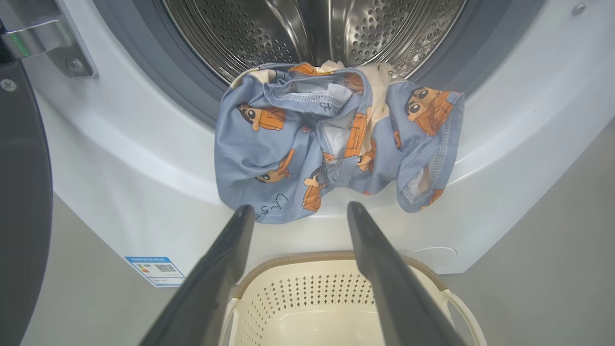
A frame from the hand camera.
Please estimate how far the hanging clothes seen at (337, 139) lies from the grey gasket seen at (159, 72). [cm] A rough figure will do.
15 cm
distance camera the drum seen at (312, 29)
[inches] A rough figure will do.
18 in
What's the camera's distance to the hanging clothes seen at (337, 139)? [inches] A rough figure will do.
8 in
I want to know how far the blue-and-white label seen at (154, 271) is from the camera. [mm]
363 mm
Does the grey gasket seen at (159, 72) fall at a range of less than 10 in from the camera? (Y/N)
Y
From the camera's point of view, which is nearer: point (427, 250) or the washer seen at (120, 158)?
the washer seen at (120, 158)
